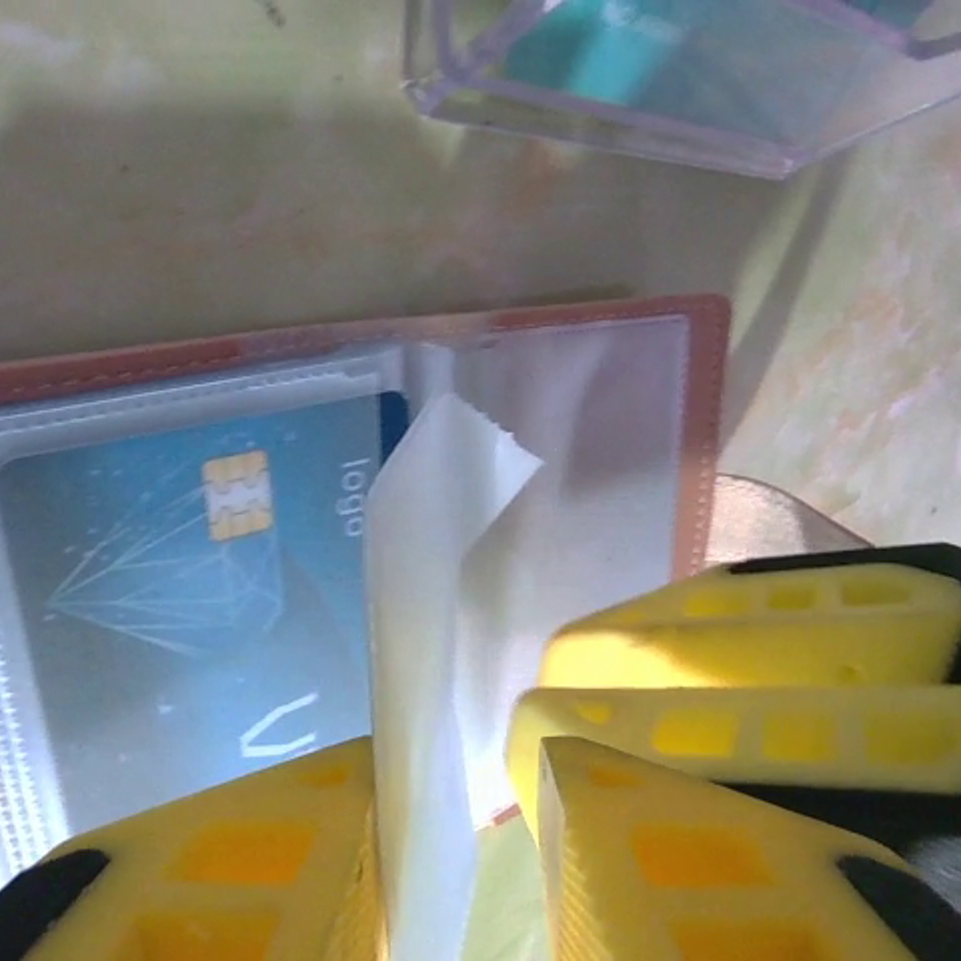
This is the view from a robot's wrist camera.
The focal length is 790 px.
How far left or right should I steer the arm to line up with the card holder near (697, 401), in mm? right: 47 mm
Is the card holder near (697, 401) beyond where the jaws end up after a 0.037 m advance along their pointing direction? yes
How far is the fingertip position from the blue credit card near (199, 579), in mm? 39 mm
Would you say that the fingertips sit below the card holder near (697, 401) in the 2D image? yes
